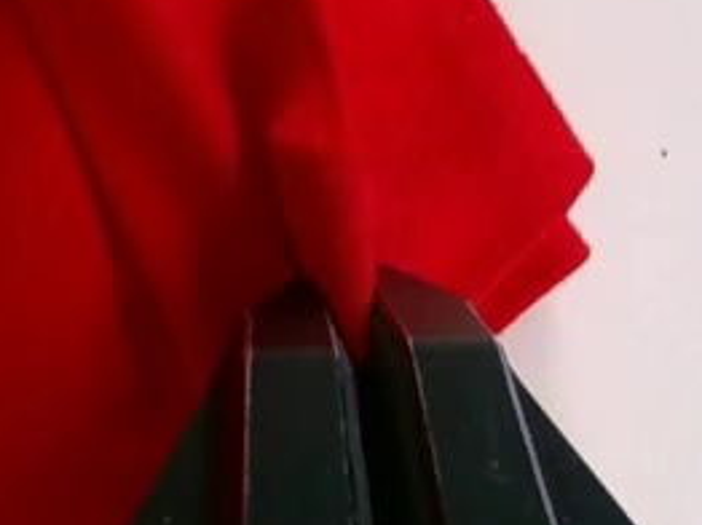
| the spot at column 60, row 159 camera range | 10.5 cm |
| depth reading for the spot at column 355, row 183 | 9.4 cm |
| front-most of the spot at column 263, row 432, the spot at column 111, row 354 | the spot at column 263, row 432 |
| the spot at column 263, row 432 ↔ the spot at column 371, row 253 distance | 2.4 cm |
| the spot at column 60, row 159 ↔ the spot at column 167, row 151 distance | 1.2 cm |
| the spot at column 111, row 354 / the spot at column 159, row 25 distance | 3.3 cm |
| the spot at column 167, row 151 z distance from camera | 10.3 cm |
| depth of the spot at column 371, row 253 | 8.8 cm |
